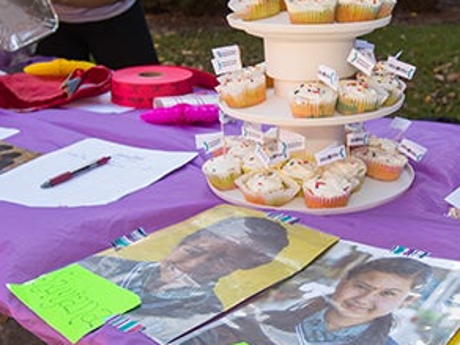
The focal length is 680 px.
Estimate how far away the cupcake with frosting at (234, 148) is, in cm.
142.9
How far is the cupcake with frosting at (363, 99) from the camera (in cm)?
130.0
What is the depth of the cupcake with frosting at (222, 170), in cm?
139.7
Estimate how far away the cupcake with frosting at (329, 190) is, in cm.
130.8
